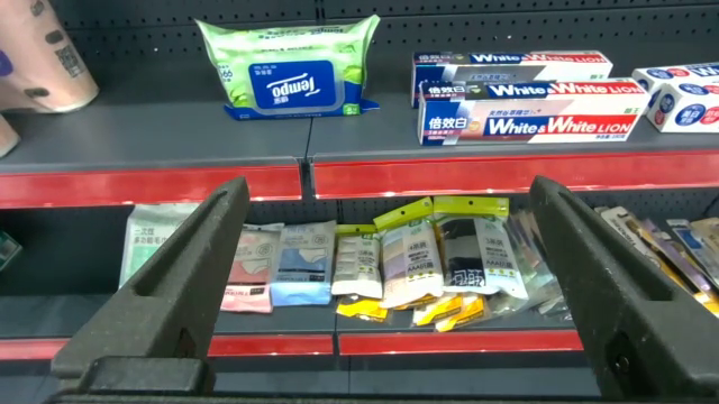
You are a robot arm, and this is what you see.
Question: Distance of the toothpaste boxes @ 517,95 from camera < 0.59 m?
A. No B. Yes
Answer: B.

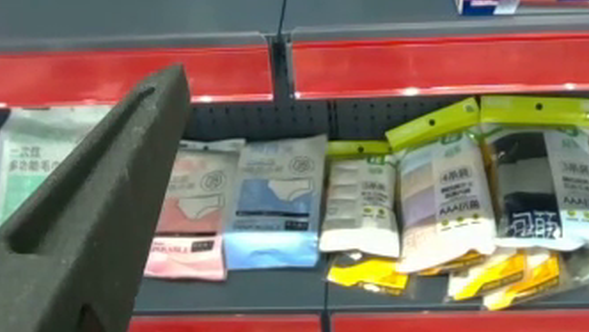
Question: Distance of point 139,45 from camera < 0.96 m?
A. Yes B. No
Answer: A.

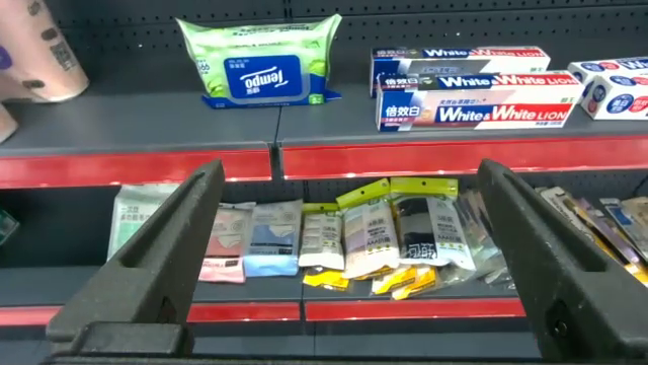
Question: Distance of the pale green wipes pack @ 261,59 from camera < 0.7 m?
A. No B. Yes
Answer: B.

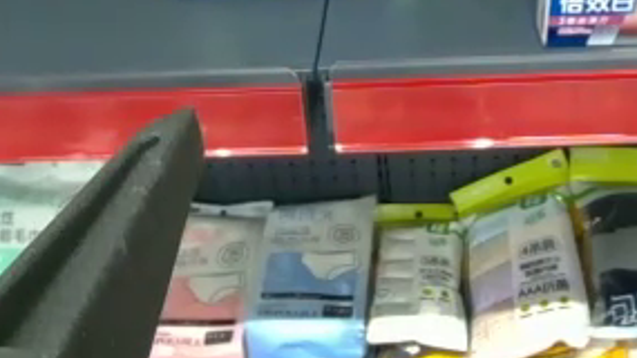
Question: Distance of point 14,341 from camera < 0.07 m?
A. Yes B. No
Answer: B.

